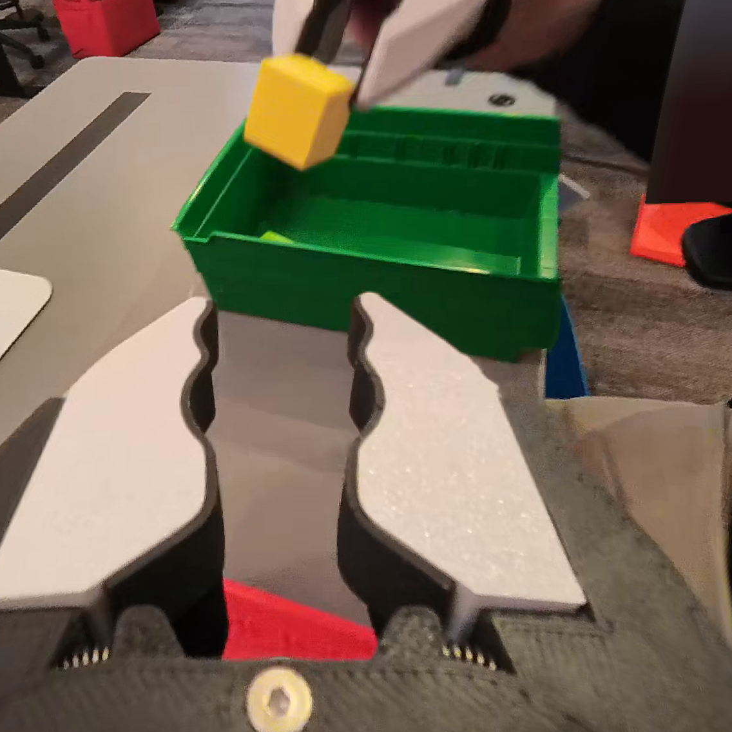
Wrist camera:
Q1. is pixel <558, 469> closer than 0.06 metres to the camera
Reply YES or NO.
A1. NO

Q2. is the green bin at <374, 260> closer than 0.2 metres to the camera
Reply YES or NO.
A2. NO

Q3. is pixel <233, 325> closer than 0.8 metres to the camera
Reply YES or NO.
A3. YES

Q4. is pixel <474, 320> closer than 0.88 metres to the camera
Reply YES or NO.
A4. YES

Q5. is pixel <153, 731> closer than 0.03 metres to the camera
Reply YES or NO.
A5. NO

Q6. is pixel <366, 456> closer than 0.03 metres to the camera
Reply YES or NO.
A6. NO

